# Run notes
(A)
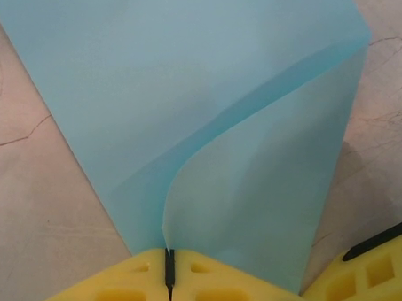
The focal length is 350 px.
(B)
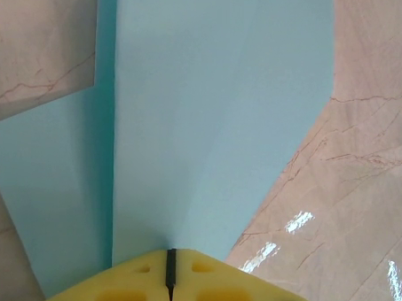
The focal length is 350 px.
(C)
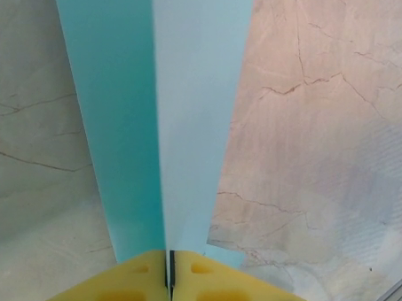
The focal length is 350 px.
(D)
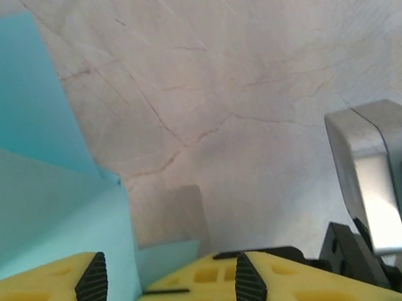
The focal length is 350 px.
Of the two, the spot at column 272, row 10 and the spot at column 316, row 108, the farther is the spot at column 316, row 108.
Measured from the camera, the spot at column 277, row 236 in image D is 0.228 m away.
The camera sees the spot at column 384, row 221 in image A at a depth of 0.126 m.
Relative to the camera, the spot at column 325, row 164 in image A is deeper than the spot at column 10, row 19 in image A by 0.035 m.
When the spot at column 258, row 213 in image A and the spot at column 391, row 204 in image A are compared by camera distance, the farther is the spot at column 391, row 204 in image A.
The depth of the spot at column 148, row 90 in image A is 0.094 m.
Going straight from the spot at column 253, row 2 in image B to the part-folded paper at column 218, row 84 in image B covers 0.029 m.
